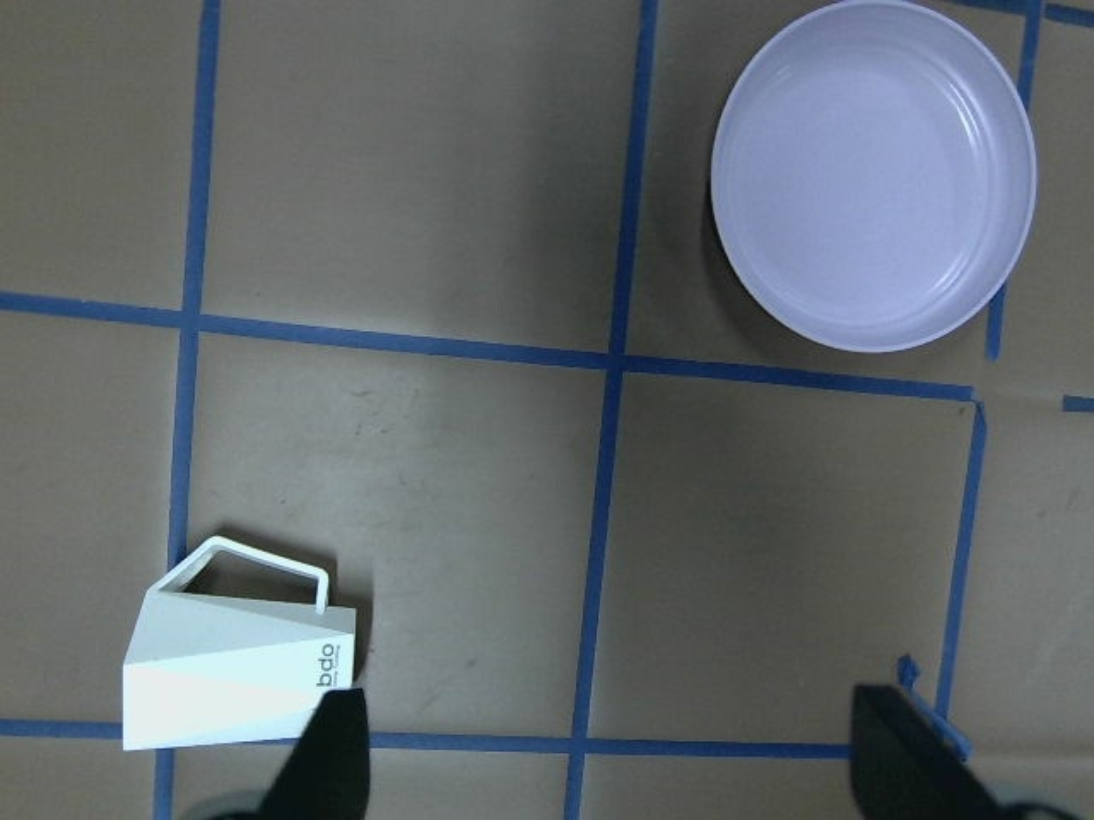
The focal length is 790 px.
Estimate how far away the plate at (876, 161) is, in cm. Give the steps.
True size ≈ 20.1 cm
Opposite edges: (711, 175), (1035, 175)
Size in the image = 1035 - 711 = 324 px
Distance from the camera = focal length × true size / size in the image = 790 × 20.1 / 324 = 49.0 cm
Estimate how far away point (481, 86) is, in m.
0.445
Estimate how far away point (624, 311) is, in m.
0.468
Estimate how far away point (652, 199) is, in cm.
46.4
